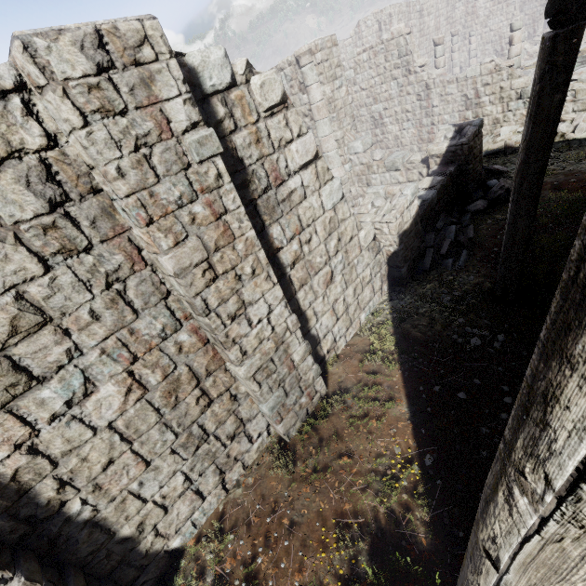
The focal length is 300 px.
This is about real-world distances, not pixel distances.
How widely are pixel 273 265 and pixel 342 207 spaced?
7.21ft

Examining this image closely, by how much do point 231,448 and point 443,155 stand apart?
10.8 m

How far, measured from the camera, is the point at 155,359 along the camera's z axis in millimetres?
3947

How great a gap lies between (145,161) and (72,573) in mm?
4833

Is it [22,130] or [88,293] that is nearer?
[22,130]

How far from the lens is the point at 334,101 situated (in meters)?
11.7

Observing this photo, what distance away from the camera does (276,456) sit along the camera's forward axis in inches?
212

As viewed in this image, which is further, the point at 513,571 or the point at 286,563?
the point at 286,563

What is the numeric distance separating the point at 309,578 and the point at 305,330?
3686 mm

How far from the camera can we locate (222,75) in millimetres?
3884

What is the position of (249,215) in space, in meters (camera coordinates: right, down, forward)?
(-0.67, -1.20, 4.60)

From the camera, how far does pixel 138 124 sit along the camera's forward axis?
9.80ft

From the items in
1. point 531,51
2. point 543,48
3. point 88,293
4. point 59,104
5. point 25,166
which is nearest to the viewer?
point 59,104

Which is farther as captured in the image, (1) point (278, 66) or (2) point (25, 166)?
(1) point (278, 66)

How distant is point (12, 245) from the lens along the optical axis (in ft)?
9.15

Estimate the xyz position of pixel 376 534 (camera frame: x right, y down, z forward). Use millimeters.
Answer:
(1142, 3309, 4062)

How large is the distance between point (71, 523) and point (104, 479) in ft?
1.75

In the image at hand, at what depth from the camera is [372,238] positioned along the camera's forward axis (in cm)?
719

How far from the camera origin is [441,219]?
9.32 metres

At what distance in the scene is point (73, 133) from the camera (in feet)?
8.96

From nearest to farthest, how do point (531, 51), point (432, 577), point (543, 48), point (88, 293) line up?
1. point (88, 293)
2. point (432, 577)
3. point (543, 48)
4. point (531, 51)

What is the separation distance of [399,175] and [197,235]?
10604mm

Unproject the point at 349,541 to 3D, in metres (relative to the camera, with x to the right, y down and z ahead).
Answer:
(0.78, 3.45, 4.11)
